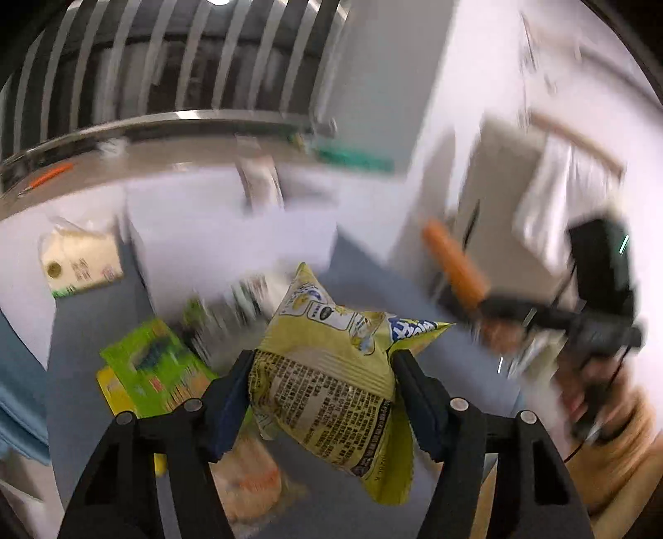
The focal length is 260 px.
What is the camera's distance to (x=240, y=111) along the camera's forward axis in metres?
0.688

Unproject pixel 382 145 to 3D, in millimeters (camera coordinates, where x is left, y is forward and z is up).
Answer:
(-190, 758, 481)

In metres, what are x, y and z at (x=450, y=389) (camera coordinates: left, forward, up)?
(-0.161, 0.286, -0.134)

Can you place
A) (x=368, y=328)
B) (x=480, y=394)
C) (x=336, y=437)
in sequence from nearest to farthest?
1. (x=336, y=437)
2. (x=368, y=328)
3. (x=480, y=394)

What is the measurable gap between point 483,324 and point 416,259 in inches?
39.99

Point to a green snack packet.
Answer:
[157, 368]

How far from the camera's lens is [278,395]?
92 mm

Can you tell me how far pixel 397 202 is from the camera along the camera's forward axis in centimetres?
78.2

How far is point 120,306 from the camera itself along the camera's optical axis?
256 mm

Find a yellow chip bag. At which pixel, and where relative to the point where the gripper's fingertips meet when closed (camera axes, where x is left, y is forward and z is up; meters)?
[331,381], offset (-0.002, -0.039, 0.000)

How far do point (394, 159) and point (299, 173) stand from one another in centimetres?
39.6

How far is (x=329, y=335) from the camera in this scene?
0.335ft

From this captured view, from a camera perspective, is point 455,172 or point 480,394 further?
point 455,172

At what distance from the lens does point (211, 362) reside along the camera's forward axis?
0.196 metres

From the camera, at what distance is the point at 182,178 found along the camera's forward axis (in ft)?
1.148

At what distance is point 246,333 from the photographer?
221 mm

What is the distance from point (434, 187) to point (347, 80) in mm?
558

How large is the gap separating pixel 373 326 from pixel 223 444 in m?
0.079
